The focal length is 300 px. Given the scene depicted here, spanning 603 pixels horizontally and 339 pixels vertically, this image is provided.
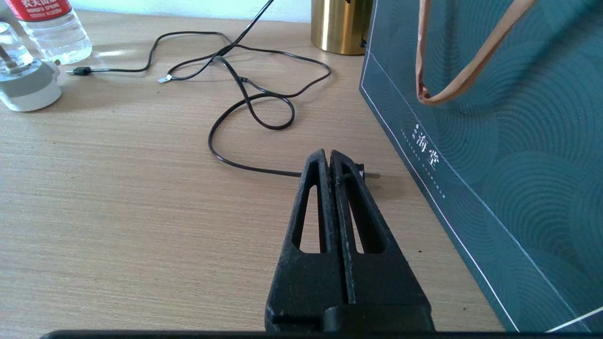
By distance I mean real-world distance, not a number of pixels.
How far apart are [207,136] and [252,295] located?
17.7 centimetres

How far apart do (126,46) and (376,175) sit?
449mm

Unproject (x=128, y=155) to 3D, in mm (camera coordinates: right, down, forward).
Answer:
(-173, -16, 308)

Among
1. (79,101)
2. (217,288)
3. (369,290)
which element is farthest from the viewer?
(79,101)

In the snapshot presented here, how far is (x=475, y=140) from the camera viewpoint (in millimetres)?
203

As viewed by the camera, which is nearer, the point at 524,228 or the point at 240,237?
the point at 524,228

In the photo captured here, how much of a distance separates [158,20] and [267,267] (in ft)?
1.738

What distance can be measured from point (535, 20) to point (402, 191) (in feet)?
0.520

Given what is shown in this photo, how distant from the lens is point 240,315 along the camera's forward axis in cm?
20.3

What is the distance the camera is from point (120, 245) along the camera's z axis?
24.1cm

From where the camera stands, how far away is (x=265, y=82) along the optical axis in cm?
40.6

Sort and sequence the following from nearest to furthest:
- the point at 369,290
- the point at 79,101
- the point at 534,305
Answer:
the point at 369,290
the point at 534,305
the point at 79,101

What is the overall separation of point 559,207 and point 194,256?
231 millimetres

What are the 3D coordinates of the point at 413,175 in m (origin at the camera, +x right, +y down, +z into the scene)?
(0.106, 0.004, 0.285)

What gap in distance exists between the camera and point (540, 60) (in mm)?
152

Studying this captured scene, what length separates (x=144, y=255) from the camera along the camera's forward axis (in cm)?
23.4

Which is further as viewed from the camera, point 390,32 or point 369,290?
point 390,32

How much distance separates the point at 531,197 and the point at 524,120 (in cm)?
4.3

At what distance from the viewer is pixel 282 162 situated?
0.299m

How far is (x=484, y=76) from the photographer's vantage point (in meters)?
0.188

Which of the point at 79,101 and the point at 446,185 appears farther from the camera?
the point at 79,101

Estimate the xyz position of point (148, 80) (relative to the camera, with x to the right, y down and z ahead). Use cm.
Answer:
(-20.2, -12.1, 40.5)

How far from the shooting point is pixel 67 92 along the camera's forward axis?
0.391 m
